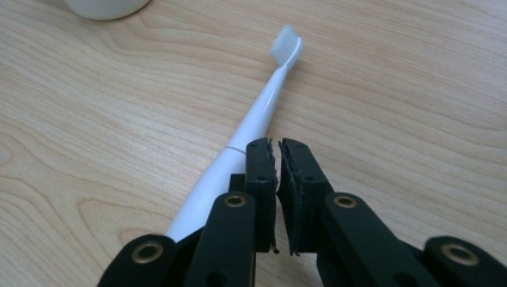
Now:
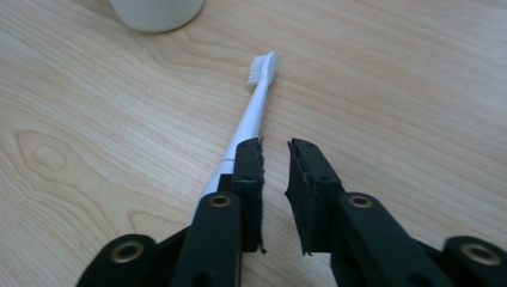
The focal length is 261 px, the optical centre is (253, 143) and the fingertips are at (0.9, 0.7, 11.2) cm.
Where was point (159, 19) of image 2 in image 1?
[110, 6]
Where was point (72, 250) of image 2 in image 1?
[16, 244]
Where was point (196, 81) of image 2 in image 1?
[150, 65]
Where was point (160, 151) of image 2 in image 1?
[111, 136]
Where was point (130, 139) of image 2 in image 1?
[81, 127]
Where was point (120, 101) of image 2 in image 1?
[70, 90]
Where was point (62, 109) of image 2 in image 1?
[10, 103]
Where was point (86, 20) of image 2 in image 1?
[37, 13]
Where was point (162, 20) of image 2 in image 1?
[112, 7]
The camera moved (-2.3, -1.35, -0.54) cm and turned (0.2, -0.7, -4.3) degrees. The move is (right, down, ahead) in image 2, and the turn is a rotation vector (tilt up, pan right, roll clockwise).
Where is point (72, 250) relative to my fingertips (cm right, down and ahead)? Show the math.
Same point in image 1: (16, 244)
Lens distortion: small
Corrected for the turn = (16, 244) rotated by (-0.2, 0.7, 4.3) degrees = (15, 226)
Parallax in x = 15 - 72 = -57 px
Pixels from centre = 15 - 253 = -238 px
Depth = (focal length * move right - pixels from centre * move ahead) / parallax = (261 * (-2.3) - (-238) * (-0.54)) / (-57) = (-600.3 - 128.52) / (-57) = -728.82 / (-57) = 12.8 cm
Right of the camera = (x - centre x) * depth / focal length = (72 - 253) * 12.8 / 261 = -8.9 cm
Down from the camera = (y - centre y) * depth / focal length = (250 - 143) * 12.8 / 261 = 5.2 cm
Offset = (right, down, depth) - fingertips = (-8.9, 5.2, 12.8) - (0.9, 0.7, 11.2) = (-9.8, 4.5, 1.6) cm
If I closed now, would that point be between the fingertips? no
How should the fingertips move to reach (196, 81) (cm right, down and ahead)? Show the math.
Same point in image 1: (150, 65)
Lens distortion: small
Corrected for the turn = (150, 65) rotated by (-0.2, 0.7, 4.3) degrees = (160, 59)
Parallax in x = 160 - 196 = -36 px
Pixels from centre = 160 - 253 = -93 px
Depth = (focal length * move right - pixels from centre * move ahead) / parallax = (261 * (-2.3) - (-93) * (-0.54)) / (-36) = (-600.3 - 50.22) / (-36) = -650.52 / (-36) = 18.1 cm
Right of the camera = (x - centre x) * depth / focal length = (196 - 253) * 18.1 / 261 = -4.0 cm
Down from the camera = (y - centre y) * depth / focal length = (81 - 143) * 18.1 / 261 = -4.3 cm
Offset = (right, down, depth) - fingertips = (-4.0, -4.3, 18.1) - (0.9, 0.7, 11.2) = (-4.9, -5.0, 6.9) cm
If I closed now, would that point be between the fingertips? no
